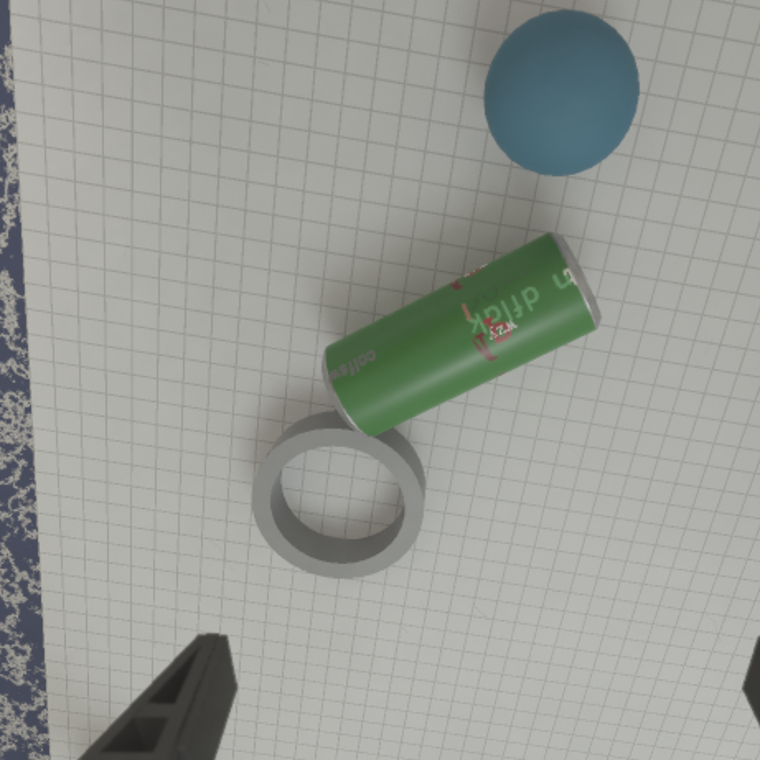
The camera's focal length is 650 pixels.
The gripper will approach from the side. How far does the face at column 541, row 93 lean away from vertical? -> Approximately 68°.
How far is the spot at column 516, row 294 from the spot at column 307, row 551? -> Approximately 0.199 meters.
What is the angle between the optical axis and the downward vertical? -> Approximately 22°.
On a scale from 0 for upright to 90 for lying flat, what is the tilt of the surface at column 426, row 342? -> Approximately 64°.
